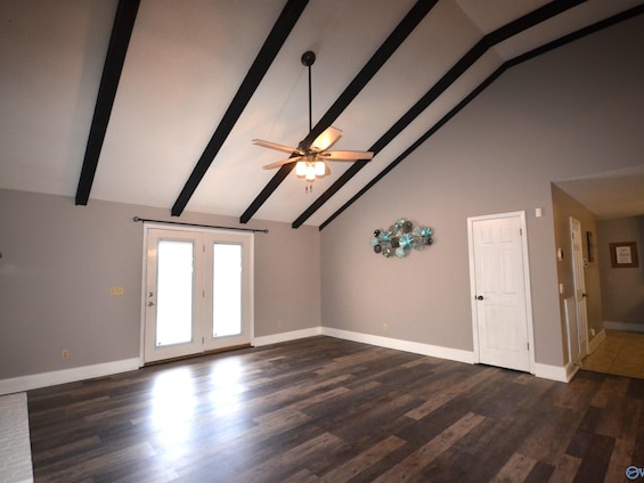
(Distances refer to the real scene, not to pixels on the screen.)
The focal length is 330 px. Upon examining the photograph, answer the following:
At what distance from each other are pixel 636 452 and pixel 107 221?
245 inches

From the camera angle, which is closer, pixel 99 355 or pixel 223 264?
pixel 99 355

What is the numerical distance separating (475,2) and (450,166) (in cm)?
227

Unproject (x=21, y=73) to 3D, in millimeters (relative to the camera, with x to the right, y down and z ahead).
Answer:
(-2780, -1551, 2880)

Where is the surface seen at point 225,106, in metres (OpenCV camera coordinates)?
(-1.15, -1.59, 3.79)

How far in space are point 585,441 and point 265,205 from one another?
5.17 m

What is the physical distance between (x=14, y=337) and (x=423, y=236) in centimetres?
594

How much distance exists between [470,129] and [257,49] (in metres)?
3.51

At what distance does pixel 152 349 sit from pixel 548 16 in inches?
267

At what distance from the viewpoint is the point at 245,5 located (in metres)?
2.95

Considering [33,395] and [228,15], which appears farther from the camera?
[33,395]

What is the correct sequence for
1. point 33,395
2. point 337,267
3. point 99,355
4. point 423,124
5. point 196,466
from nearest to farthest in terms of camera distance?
point 196,466 → point 33,395 → point 99,355 → point 423,124 → point 337,267

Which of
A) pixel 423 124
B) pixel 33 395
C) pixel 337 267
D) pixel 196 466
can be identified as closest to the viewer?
pixel 196 466

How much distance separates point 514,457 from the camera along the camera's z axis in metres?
2.57

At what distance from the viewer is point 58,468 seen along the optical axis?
2.32 meters

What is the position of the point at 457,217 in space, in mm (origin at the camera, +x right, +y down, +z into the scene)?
(2143, -389, 5280)

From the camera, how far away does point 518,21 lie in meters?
3.96

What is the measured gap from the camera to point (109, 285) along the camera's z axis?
182 inches

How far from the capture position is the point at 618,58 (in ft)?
13.2

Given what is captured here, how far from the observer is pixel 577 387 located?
4.00 meters

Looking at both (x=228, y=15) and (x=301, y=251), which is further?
(x=301, y=251)

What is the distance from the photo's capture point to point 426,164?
566 centimetres

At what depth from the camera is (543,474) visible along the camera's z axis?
2.36 meters
